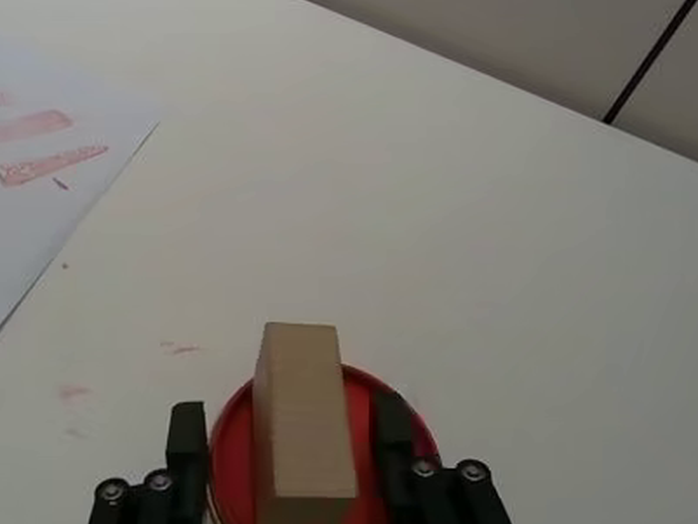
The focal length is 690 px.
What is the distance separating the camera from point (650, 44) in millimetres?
368

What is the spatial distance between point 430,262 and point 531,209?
6.6 cm

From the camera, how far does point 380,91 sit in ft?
1.09

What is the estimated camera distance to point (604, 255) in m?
0.31

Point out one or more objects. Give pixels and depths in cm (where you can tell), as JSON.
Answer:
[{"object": "round red dish", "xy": [232, 483], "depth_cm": 18.2}, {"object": "stamp", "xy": [298, 430]}]

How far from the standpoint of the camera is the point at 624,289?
0.984ft

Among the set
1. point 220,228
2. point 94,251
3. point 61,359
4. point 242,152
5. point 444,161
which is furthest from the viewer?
point 444,161

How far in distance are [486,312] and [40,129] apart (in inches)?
7.27

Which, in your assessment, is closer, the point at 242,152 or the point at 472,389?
the point at 472,389

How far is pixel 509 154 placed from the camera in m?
0.33

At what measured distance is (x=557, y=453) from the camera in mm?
241

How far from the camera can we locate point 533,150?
1.116 ft

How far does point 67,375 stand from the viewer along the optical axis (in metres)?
0.20

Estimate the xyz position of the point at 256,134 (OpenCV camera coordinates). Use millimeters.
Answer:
(-39, -54, 285)

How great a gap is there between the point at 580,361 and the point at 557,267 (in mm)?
44

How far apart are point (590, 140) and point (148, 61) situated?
22.4cm

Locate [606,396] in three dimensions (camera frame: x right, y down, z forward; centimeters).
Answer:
(9.4, 4.9, 26.3)

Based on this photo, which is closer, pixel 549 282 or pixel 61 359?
pixel 61 359
